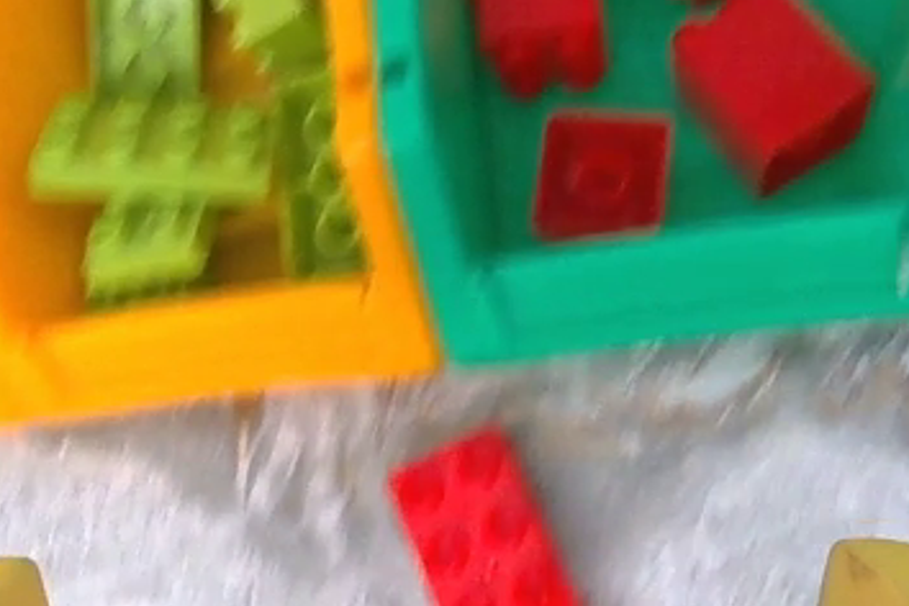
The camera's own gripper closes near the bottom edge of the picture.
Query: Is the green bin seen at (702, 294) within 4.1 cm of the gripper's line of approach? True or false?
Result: False.
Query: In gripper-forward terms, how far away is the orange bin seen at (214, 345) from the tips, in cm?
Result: Approx. 14.4 cm.
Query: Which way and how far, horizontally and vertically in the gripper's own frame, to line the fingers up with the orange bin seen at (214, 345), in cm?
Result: 5.2 cm to the left and 6.4 cm down.
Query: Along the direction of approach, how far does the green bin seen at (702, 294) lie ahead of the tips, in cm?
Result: Approx. 12.8 cm.
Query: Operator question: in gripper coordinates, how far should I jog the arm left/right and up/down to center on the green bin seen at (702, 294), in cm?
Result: 6.3 cm to the right and 4.1 cm down.
